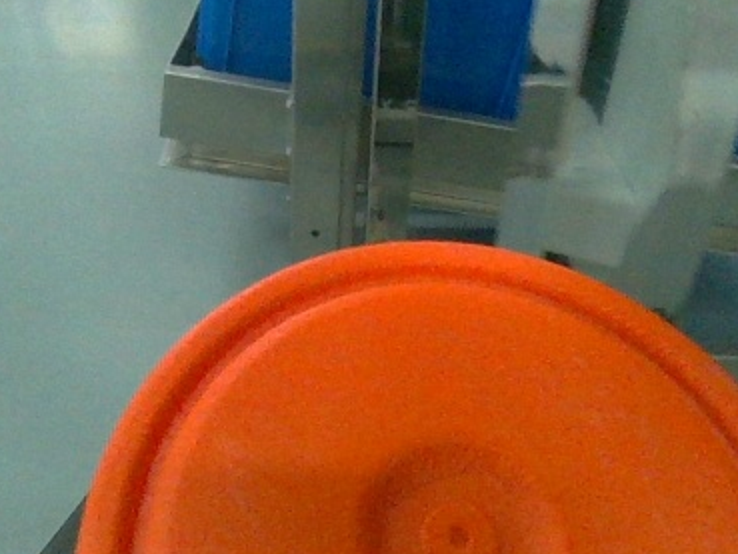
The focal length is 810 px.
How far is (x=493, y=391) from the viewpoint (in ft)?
0.234

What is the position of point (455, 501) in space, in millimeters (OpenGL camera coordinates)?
(7, -20, -73)

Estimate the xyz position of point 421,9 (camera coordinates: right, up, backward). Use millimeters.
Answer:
(40, 213, -637)

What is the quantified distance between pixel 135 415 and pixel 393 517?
2.4 centimetres

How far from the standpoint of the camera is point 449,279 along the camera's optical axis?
0.231ft

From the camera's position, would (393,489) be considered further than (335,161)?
No

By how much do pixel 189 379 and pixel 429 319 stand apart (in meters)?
0.021

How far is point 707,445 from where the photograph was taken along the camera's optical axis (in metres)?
0.072

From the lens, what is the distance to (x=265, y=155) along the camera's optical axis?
2.707 feet

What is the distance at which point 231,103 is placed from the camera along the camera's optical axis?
0.788 meters

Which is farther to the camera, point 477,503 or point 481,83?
point 481,83

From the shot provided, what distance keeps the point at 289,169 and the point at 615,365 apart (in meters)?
0.787

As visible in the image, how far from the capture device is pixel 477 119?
0.837m

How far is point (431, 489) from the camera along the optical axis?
2.86 inches

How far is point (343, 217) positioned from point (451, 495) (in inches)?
28.82

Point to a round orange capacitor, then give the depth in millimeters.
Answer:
(473, 527), 72 millimeters

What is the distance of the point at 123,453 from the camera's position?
0.068 meters
